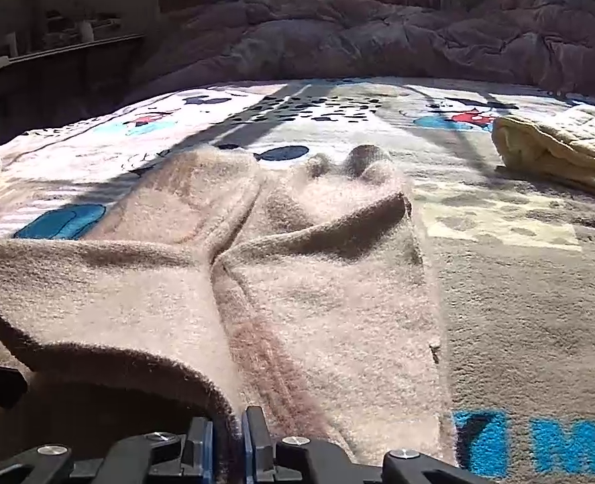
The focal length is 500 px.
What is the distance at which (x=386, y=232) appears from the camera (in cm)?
28.7

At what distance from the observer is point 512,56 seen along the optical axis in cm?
127.0

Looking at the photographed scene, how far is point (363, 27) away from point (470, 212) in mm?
1240

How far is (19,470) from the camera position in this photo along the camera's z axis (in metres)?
0.072

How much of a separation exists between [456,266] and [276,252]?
119mm

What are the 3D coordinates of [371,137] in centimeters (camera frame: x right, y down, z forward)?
(9.2, -12.8, 60.5)

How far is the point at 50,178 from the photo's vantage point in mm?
574

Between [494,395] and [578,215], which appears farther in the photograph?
[578,215]

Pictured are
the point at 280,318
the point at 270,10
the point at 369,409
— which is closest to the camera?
the point at 369,409

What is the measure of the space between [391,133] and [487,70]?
2.725 feet

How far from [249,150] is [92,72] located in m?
1.677

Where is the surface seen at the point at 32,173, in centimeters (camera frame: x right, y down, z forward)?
(-35.4, -10.1, 61.1)

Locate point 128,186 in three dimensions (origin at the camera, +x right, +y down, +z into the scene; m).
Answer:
(-0.177, -0.062, 0.512)

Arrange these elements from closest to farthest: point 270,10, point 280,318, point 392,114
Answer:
point 280,318
point 392,114
point 270,10

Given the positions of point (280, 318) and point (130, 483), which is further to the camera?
point (280, 318)

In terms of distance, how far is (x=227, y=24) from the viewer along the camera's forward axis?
1.580m

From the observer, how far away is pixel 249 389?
17.2 cm

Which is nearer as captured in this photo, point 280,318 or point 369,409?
point 369,409

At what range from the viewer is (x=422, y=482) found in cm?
7.6

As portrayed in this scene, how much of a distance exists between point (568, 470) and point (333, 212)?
0.728 ft

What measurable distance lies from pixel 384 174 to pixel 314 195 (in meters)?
0.071

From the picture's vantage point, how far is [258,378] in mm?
178

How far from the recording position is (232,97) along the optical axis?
42.73 inches
